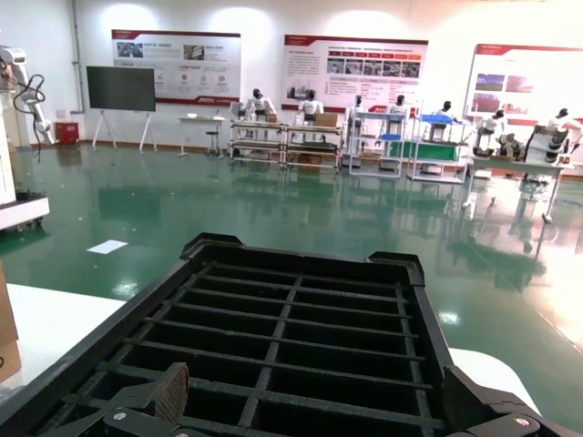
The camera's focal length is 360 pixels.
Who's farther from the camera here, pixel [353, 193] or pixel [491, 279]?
pixel [353, 193]
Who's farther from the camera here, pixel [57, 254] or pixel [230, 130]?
pixel [230, 130]
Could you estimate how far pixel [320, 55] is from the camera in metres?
6.16
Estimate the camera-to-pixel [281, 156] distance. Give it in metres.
6.18
